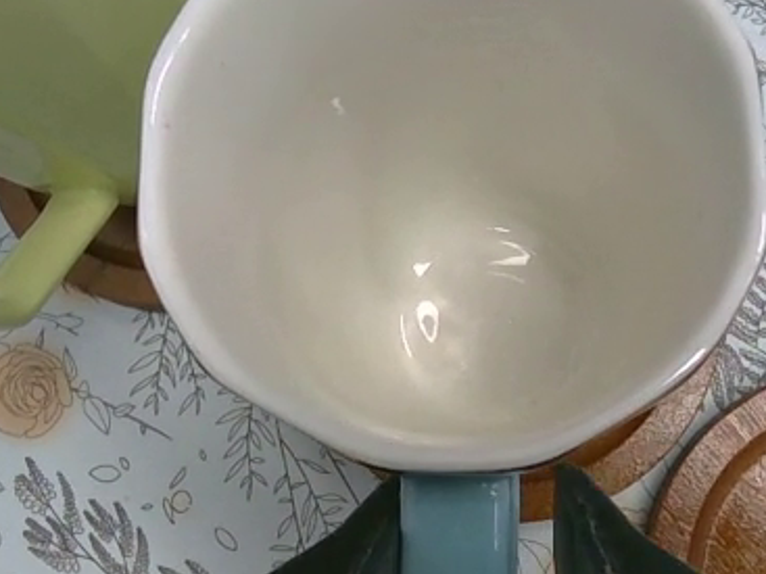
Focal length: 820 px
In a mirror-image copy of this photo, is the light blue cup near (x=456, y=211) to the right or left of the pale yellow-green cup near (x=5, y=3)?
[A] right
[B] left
[B]
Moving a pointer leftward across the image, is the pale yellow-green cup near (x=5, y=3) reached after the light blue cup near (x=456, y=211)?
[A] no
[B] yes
[B]
